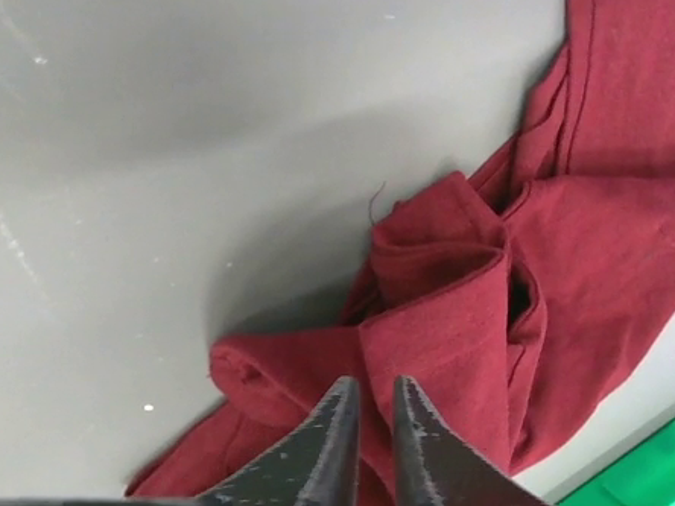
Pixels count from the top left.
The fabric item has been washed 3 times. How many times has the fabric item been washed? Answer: It has been washed 3 times.
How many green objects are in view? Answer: One
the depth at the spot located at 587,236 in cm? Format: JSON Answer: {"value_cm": 26.8}
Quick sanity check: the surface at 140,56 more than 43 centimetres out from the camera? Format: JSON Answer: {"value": false}
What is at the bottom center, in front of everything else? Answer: Dark gripper fingers
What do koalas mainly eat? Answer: Koalas mainly eat eucalyptus leaves.
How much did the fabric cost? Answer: Can't tell from the photo
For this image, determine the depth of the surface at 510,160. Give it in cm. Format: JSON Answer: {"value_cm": 26.0}
